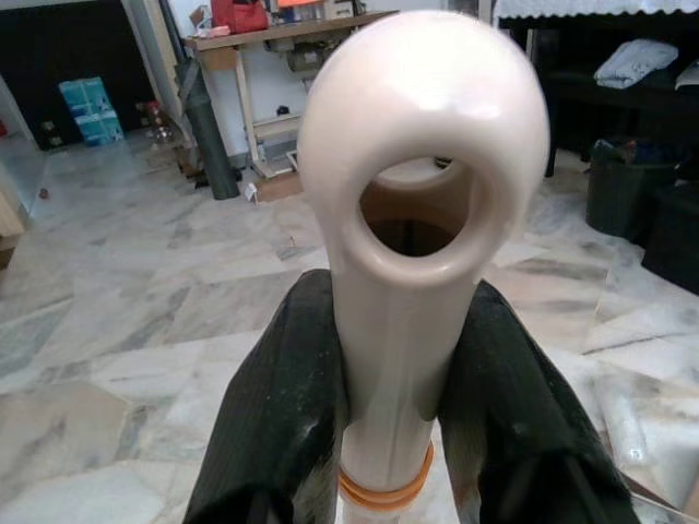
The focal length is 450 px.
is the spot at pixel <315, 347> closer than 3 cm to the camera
Nope.

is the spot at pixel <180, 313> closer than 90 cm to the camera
Nope.

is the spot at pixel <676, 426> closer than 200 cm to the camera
Yep.

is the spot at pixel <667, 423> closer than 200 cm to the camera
Yep.

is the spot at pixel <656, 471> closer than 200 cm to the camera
Yep.

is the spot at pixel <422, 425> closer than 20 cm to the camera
Yep.

